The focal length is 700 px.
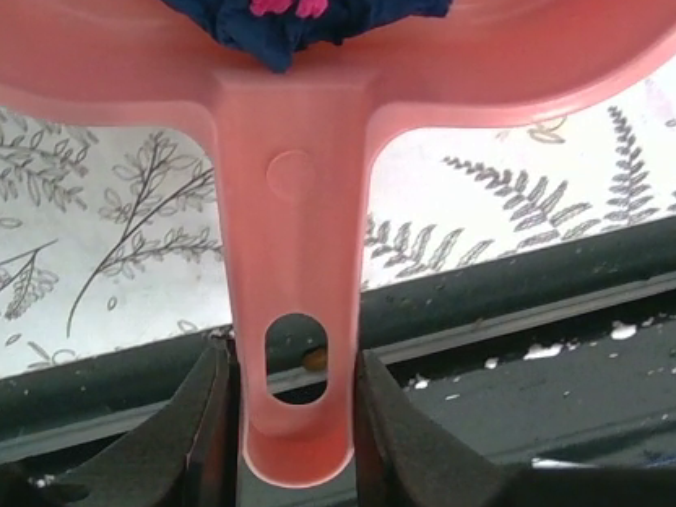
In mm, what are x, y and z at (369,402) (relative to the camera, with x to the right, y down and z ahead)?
(5, 23, 108)

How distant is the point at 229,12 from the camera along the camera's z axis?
4.35 inches

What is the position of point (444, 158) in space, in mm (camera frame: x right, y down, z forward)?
(27, -24, 179)

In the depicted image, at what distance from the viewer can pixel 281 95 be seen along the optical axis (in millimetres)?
113

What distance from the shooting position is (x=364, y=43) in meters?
0.127

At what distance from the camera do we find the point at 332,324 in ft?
0.437

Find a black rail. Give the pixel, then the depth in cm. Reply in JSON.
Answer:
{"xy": [675, 343], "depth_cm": 22.3}

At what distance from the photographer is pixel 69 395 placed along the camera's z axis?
202mm

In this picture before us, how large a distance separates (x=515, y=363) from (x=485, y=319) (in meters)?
0.019

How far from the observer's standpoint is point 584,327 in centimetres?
21.8

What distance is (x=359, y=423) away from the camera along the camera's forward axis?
0.115 m

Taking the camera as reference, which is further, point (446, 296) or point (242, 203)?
point (446, 296)

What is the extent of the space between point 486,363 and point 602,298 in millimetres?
40

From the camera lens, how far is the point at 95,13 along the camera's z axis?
12.7cm

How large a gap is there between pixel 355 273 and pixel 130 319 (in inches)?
3.44

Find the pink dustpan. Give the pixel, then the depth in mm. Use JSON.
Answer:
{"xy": [106, 18], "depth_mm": 127}

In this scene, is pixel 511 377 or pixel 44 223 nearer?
pixel 44 223

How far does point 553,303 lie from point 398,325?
4.7 cm

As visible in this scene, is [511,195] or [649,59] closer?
[649,59]
